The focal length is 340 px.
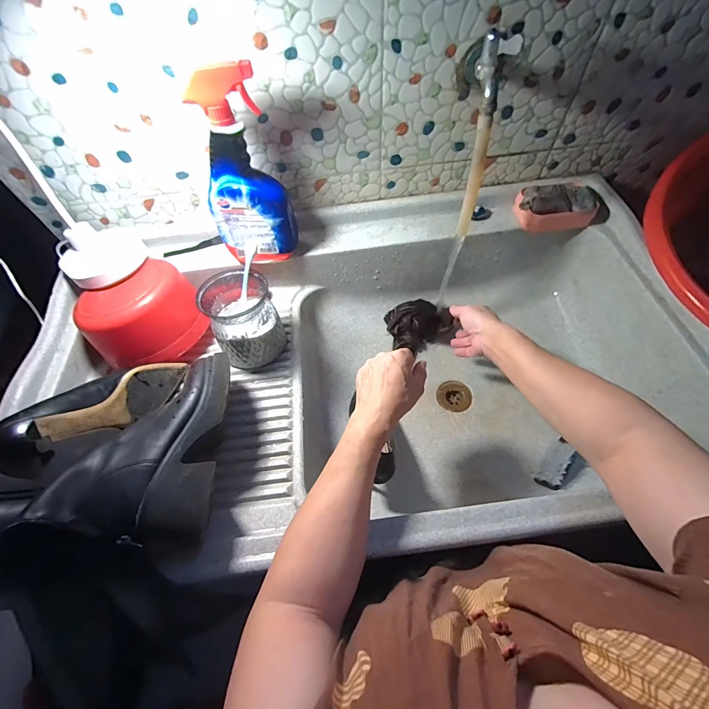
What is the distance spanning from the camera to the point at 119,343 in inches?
18.68

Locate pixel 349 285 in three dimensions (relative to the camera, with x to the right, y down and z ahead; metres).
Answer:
(-0.010, -0.136, 0.673)

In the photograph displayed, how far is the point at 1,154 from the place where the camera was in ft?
1.56

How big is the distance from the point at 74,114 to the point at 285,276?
0.35 metres

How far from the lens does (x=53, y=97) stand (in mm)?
438

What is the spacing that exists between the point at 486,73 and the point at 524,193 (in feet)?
0.78

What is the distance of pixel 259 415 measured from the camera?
0.49 m

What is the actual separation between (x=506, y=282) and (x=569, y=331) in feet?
0.51

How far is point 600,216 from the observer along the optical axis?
1.968ft

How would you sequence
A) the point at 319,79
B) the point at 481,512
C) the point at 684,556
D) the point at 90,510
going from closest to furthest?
1. the point at 684,556
2. the point at 90,510
3. the point at 481,512
4. the point at 319,79

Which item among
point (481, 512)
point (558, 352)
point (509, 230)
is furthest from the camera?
point (558, 352)

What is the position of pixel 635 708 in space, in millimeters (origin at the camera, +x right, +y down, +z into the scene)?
(125, 157, 152)

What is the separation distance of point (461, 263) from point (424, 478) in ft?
1.35

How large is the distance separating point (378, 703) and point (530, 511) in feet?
0.85

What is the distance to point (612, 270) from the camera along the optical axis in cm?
57.2

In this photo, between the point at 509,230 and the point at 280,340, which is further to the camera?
the point at 509,230

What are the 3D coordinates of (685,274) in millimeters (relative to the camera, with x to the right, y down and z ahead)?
(472, -115, 487)

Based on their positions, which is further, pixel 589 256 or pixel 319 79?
pixel 589 256

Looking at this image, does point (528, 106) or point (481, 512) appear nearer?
point (481, 512)

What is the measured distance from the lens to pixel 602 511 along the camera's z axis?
0.37m

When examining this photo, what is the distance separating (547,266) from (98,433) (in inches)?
30.94

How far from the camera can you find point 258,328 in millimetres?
496

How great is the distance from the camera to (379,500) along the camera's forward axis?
0.54 metres
